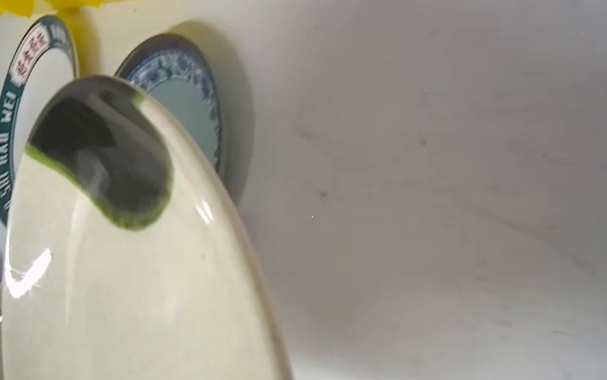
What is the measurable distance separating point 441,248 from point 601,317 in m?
0.055

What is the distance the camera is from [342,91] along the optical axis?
0.761 ft

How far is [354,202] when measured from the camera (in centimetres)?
22.1

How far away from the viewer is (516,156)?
17.8 centimetres

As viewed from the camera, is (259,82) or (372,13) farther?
(259,82)

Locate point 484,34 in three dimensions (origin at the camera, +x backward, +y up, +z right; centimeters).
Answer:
(-19.0, 5.5, 6.8)

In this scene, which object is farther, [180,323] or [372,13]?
[372,13]

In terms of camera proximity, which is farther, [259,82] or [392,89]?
[259,82]

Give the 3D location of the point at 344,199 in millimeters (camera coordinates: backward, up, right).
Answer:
(-224, -3, 18)

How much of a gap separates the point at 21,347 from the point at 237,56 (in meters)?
0.174

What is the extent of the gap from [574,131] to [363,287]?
9.6cm

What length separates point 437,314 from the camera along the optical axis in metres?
0.191

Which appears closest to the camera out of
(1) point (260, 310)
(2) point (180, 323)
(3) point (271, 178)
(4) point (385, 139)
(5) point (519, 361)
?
(1) point (260, 310)

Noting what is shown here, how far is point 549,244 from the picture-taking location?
169 mm

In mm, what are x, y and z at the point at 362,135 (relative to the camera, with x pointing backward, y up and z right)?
(-222, 23, 26)

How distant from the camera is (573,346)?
0.162m

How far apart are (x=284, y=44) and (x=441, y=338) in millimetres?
154

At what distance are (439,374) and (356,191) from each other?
7.5cm

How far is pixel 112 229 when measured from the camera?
156 mm

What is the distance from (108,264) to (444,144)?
0.418 ft

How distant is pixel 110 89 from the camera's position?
126 mm

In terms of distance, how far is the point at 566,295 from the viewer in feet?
0.539

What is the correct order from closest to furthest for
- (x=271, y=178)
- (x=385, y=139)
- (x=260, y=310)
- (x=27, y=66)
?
(x=260, y=310) < (x=385, y=139) < (x=271, y=178) < (x=27, y=66)
